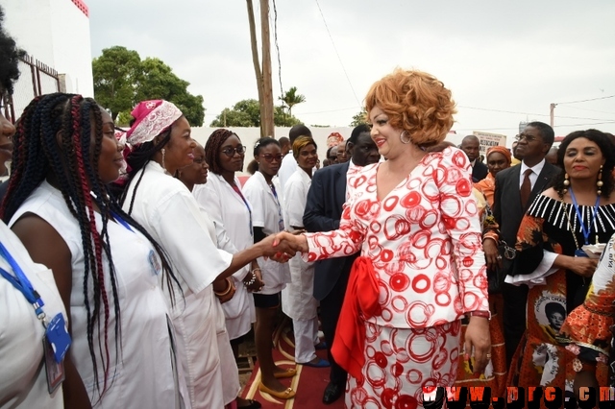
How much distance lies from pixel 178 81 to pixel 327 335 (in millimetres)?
34754

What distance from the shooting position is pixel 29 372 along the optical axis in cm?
102

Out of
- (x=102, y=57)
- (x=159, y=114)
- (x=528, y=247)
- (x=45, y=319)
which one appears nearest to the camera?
(x=45, y=319)

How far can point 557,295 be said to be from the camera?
2754 millimetres

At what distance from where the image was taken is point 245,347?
4.80 metres

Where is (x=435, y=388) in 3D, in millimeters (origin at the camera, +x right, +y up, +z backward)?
(589, -844, -1926)

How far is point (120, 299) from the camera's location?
5.10 ft

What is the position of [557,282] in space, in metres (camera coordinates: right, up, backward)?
(1.64, -0.51, -2.75)

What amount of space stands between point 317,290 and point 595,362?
1860 millimetres

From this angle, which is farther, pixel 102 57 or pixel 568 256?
pixel 102 57

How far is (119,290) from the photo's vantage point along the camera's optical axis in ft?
5.07

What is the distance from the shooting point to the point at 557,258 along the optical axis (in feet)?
8.69

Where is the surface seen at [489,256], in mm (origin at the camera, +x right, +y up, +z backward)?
(1392, -400, -3209)

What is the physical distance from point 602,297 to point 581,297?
0.58 metres

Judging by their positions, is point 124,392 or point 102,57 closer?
point 124,392

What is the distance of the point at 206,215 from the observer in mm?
2328

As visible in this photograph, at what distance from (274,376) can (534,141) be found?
3.28 m

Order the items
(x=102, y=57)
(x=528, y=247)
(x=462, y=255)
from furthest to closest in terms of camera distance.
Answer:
1. (x=102, y=57)
2. (x=528, y=247)
3. (x=462, y=255)

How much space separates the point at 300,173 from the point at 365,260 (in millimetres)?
2460

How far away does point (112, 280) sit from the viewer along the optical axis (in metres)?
1.50

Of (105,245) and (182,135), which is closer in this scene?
(105,245)

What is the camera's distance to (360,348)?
2047 millimetres

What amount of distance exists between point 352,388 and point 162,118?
1732 millimetres
